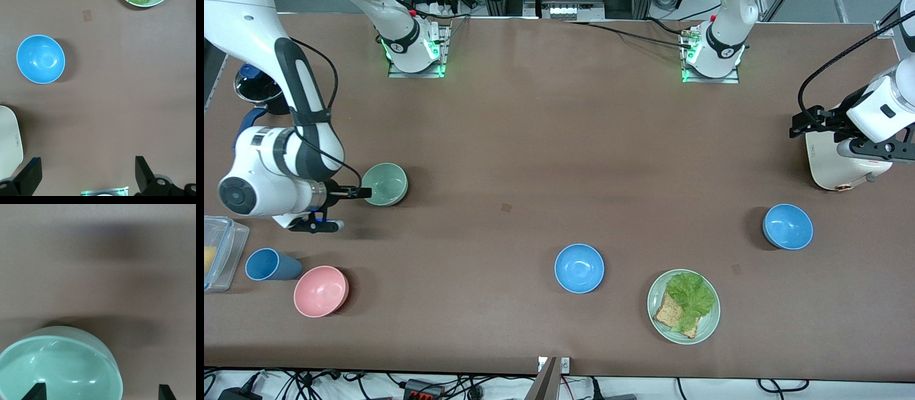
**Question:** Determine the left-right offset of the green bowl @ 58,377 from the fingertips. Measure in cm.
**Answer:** Left by 6.5 cm.

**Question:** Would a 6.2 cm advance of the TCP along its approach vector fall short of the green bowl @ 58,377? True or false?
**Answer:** True.

